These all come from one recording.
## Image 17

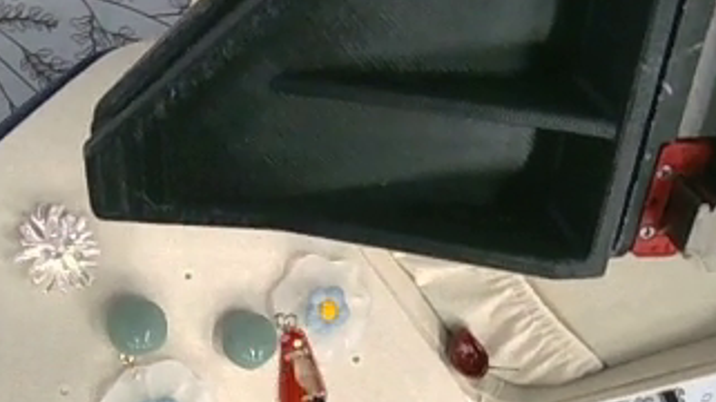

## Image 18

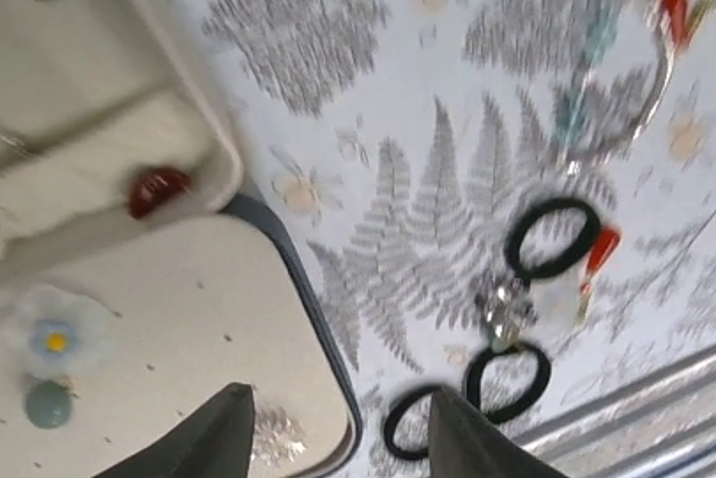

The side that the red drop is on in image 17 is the right.
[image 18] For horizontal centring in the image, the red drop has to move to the right.
